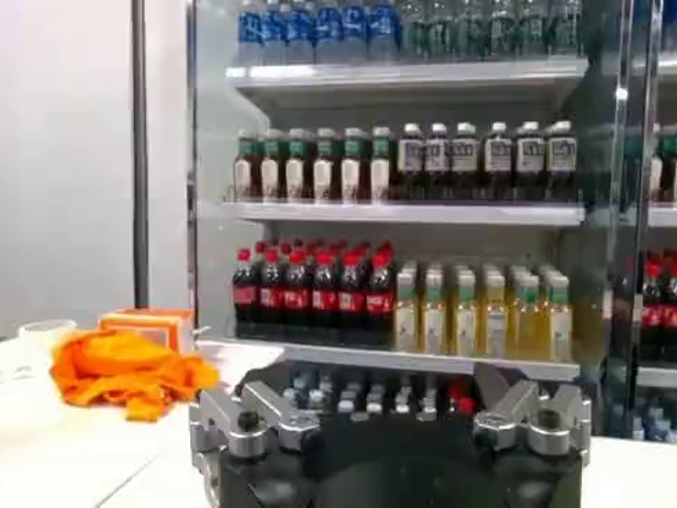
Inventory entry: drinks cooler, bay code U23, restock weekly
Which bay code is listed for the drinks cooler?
The drinks cooler is listed under bay code U23.
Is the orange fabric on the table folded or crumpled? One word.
Crumpled
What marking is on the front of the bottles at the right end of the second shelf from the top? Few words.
White labels with dark lettering
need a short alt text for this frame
Gripper facing shelves of bottled drinks
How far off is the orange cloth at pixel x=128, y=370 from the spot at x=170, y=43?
1.61 m.
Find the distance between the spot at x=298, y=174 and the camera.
1.17 m.
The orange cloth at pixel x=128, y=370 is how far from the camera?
0.68 m.
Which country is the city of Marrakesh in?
Marrakesh is in Morocco.
